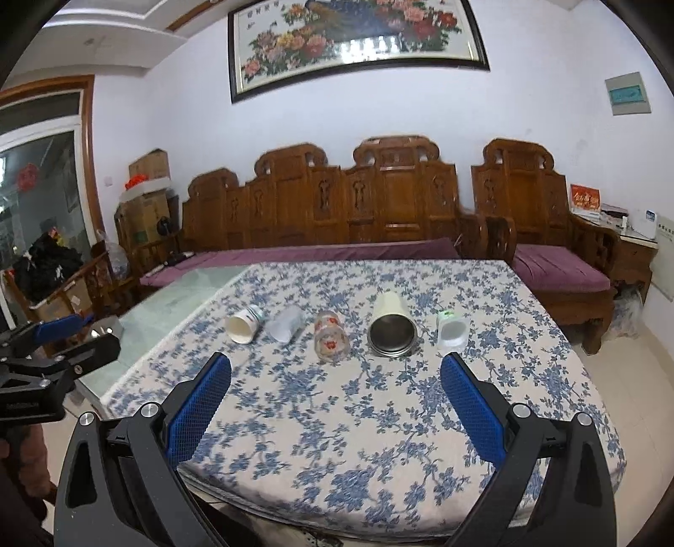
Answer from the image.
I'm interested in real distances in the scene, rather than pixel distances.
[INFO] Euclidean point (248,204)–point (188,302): 1149 millimeters
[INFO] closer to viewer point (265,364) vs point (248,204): Point (265,364)
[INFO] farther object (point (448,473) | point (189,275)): Point (189,275)
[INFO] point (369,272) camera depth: 843 millimeters
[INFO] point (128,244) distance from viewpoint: 1602 millimeters
